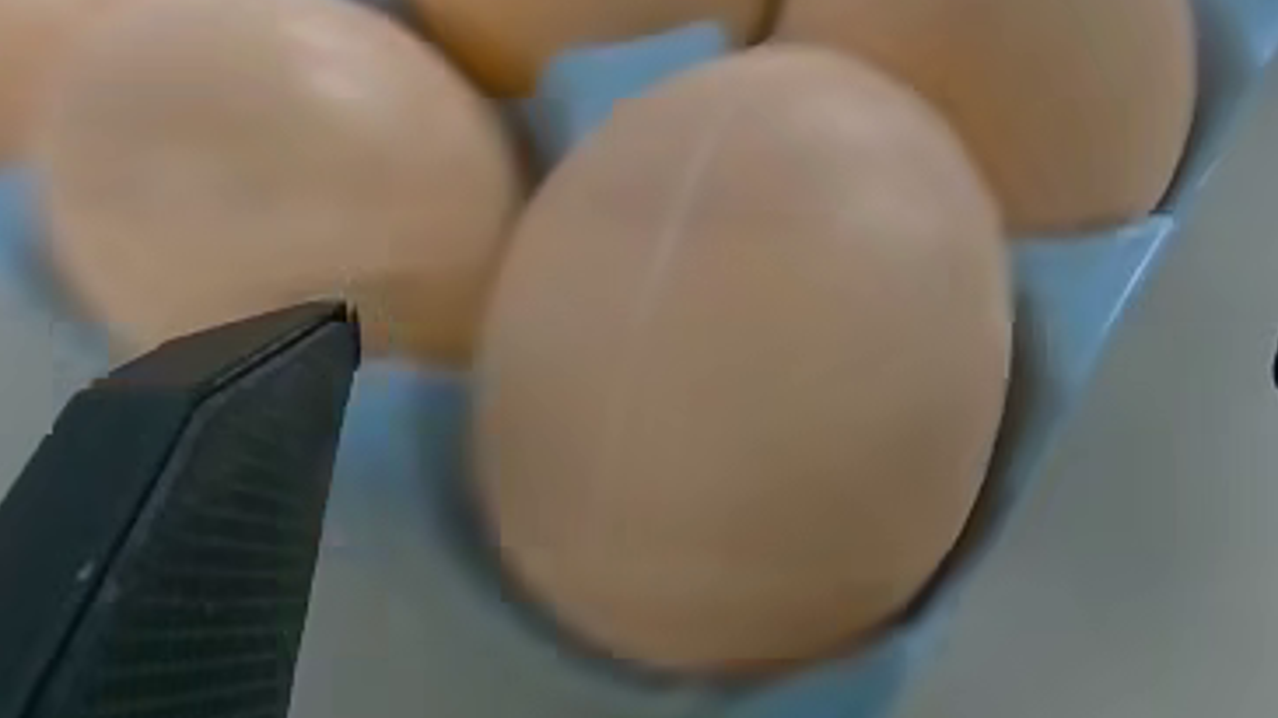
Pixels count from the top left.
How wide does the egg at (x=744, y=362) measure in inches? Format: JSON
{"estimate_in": 1.5}
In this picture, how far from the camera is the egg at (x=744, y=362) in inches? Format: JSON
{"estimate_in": 3.7}
